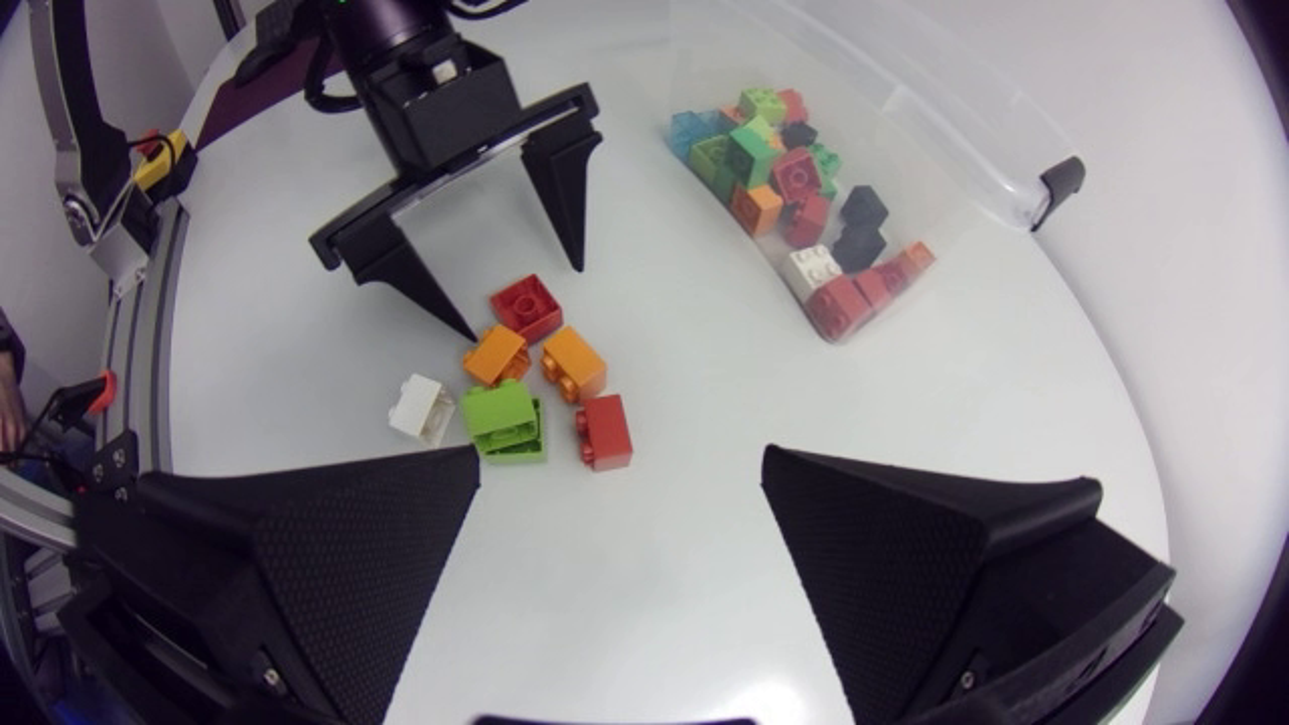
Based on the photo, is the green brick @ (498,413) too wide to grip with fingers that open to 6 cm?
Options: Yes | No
No
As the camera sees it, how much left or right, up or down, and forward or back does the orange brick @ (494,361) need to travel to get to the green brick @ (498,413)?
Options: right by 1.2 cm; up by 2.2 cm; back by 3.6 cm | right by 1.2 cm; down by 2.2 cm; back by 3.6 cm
right by 1.2 cm; down by 2.2 cm; back by 3.6 cm
